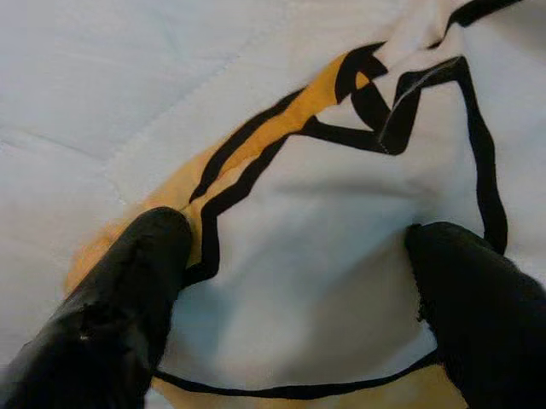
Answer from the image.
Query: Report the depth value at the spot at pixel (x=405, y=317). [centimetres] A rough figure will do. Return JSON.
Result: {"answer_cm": 10}
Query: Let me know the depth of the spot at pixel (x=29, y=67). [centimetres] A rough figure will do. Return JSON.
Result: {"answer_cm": 12}
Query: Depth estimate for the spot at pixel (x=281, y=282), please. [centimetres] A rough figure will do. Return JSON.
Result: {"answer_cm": 10}
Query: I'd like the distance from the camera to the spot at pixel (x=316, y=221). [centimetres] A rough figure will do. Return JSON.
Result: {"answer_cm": 9}
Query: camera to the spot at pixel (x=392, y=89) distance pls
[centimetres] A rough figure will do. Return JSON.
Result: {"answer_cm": 9}
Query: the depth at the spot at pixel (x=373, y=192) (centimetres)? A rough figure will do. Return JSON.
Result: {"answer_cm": 9}
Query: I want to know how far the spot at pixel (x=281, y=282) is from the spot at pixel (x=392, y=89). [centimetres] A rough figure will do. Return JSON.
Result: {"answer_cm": 6}
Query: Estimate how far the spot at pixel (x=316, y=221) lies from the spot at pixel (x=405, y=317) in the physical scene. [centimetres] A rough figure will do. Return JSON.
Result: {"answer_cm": 4}
